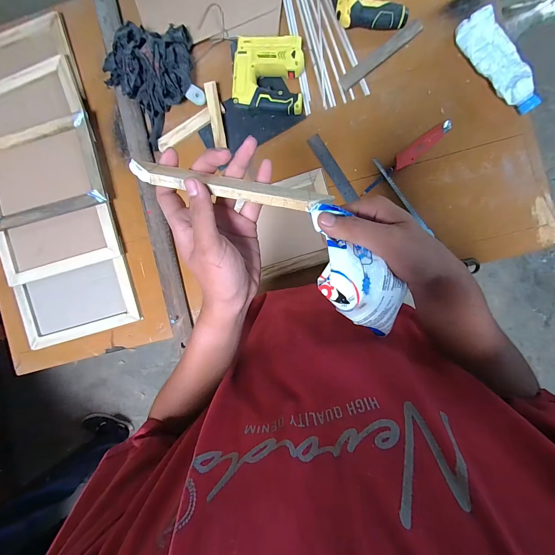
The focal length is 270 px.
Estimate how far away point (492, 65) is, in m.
0.530
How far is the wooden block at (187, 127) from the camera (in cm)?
63.0
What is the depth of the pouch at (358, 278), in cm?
25.6
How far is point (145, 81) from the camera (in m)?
0.566
